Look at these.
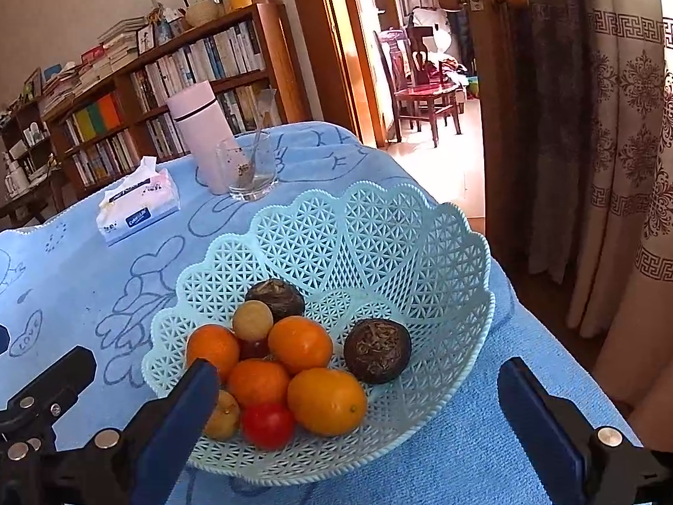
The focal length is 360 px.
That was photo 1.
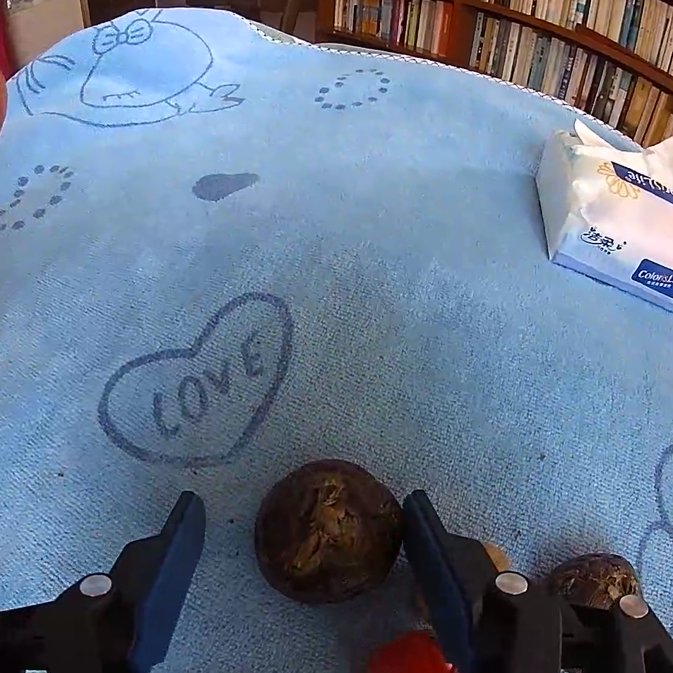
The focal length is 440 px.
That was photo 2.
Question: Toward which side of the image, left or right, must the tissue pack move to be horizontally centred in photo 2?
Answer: Left.

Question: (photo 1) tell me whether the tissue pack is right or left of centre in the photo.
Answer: Left.

